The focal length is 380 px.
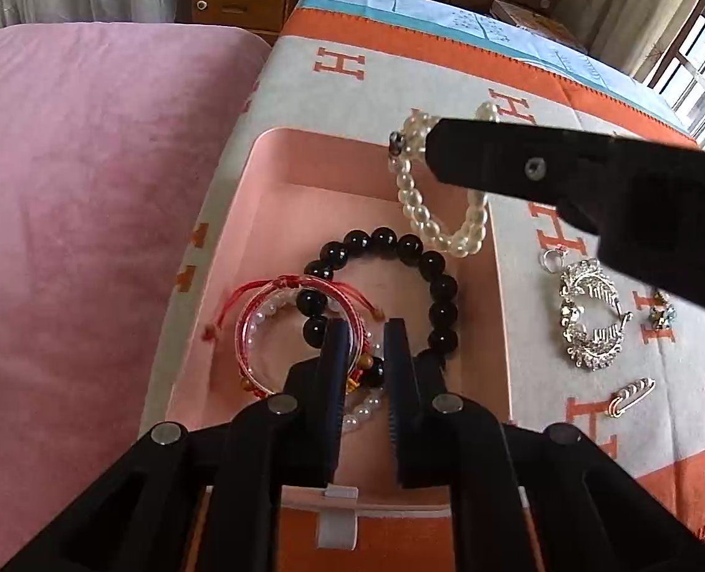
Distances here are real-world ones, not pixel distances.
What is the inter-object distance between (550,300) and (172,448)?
0.229m

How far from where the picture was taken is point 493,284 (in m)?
0.173

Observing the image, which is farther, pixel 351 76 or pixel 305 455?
pixel 351 76

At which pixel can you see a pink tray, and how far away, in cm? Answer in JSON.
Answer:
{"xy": [279, 157], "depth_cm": 20.8}

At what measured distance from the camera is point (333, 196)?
23.1 centimetres

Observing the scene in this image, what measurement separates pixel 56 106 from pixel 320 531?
602 mm

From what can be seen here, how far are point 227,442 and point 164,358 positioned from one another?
0.420ft

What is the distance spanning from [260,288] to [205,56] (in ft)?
1.571

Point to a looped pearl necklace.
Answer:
(441, 207)

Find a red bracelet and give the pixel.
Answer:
(279, 307)

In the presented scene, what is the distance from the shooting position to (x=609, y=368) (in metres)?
0.209

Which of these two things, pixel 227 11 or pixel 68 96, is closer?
pixel 68 96

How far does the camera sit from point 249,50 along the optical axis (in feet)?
1.628

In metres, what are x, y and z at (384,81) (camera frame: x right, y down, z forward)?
(0.028, -0.180, 0.303)

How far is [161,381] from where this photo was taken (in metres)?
0.170

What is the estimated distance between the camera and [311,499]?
0.418 ft

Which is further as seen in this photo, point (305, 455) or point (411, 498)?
point (411, 498)

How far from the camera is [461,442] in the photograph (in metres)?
0.068

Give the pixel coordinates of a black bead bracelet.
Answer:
(429, 269)

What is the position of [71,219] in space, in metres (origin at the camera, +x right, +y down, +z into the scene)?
(-0.306, -0.058, 0.329)

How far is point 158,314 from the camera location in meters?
0.317
